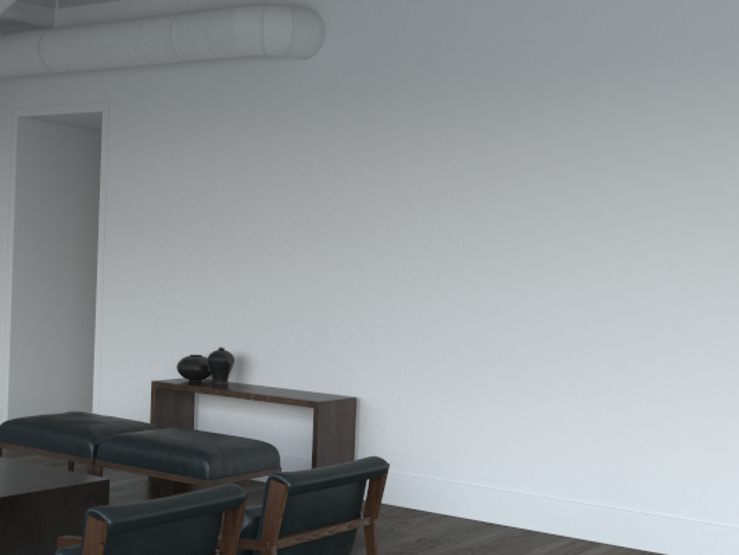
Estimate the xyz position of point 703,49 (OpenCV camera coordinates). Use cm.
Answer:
(169, -116, 626)

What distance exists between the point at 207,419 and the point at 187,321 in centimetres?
68

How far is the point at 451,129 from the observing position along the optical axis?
23.3 ft

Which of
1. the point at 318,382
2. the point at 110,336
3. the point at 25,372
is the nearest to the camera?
the point at 318,382

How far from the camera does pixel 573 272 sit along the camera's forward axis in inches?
262

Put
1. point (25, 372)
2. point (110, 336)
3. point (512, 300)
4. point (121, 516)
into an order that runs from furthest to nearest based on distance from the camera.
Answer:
point (25, 372) → point (110, 336) → point (512, 300) → point (121, 516)

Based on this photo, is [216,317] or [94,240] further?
[94,240]

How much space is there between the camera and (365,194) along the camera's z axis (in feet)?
24.5

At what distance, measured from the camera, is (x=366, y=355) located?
293 inches

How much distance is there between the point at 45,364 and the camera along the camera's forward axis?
31.7ft

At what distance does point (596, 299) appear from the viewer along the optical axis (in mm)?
6584

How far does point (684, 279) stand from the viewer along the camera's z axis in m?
6.31

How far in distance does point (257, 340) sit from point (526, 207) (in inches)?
82.7

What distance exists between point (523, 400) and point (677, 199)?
4.57 feet

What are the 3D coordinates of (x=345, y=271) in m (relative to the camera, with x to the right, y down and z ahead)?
(-0.15, -0.04, 7.54)

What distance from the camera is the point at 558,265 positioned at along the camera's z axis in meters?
6.71

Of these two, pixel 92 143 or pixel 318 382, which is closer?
pixel 318 382

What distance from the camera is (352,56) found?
24.7 ft

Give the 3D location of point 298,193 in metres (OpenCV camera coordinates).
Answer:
(-0.45, -0.53, 7.75)

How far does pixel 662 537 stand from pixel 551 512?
2.07 feet

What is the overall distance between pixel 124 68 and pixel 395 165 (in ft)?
8.06

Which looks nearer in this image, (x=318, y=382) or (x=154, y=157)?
(x=318, y=382)

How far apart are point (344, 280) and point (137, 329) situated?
1.82 m
